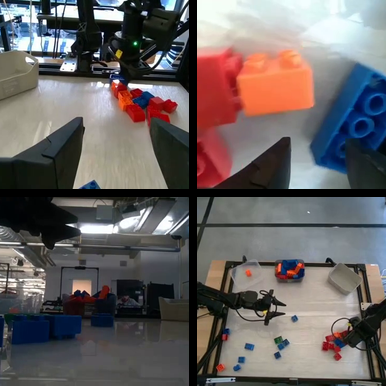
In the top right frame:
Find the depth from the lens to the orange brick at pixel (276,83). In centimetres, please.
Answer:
Looks like 8.9 centimetres.
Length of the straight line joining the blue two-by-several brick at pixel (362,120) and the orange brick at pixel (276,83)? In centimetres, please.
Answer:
Approximately 5.9 centimetres.
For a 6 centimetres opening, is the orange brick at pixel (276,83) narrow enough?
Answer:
yes
